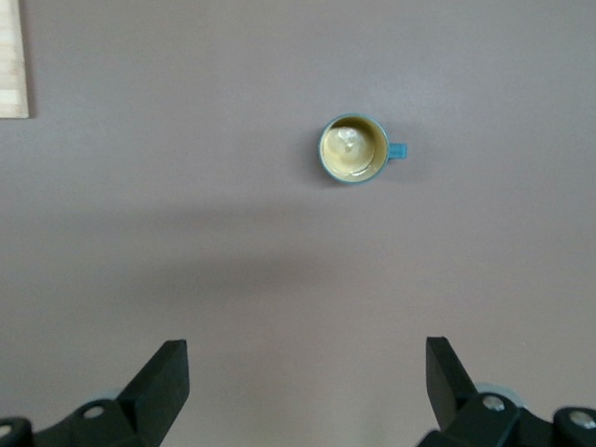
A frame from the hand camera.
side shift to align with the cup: Right by 4.5 centimeters
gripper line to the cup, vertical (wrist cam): Up by 8.1 centimeters
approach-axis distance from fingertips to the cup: 40.4 centimeters
